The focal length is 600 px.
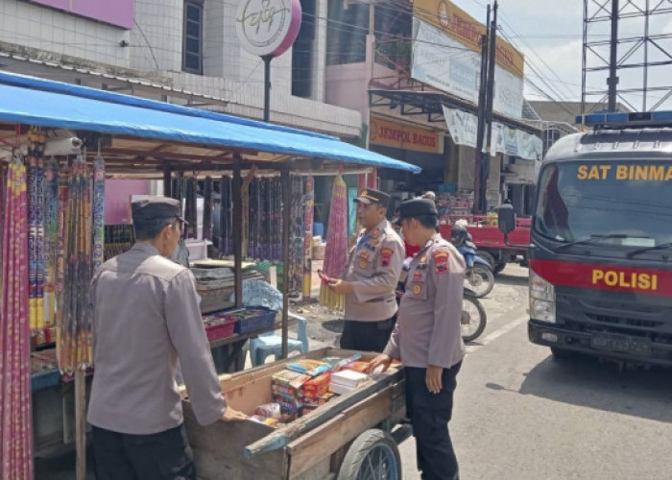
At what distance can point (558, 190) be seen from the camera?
5.96 meters

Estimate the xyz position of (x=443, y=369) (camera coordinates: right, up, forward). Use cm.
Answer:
(58, -70, 324)

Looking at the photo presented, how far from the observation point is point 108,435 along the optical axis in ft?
8.05

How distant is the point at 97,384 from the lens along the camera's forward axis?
8.18 ft

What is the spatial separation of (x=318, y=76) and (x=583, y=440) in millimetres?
12441

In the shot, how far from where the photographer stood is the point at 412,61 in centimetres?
1519

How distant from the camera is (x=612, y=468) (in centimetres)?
406

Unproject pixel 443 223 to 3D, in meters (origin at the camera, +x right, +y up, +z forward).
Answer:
(2.38, 0.37, 13.27)

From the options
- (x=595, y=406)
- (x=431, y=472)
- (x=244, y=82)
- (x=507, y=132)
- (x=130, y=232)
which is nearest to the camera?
(x=431, y=472)

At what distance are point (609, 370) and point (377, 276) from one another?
355cm

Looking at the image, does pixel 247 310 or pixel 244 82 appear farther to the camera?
pixel 244 82

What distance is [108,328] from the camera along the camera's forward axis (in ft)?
7.95

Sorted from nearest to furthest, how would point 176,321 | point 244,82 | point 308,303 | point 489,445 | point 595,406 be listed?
1. point 176,321
2. point 489,445
3. point 595,406
4. point 308,303
5. point 244,82

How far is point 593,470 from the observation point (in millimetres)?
4020

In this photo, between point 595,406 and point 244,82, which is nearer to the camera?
point 595,406

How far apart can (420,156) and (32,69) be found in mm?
14992

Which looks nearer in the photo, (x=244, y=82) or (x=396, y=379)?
(x=396, y=379)

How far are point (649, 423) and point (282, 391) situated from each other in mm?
3284

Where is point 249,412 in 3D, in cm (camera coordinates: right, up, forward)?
(-48, -96, 331)

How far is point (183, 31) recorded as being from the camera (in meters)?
11.9

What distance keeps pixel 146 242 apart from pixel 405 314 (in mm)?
1574

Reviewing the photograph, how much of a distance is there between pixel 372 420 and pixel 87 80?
636cm

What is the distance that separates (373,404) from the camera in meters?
3.15
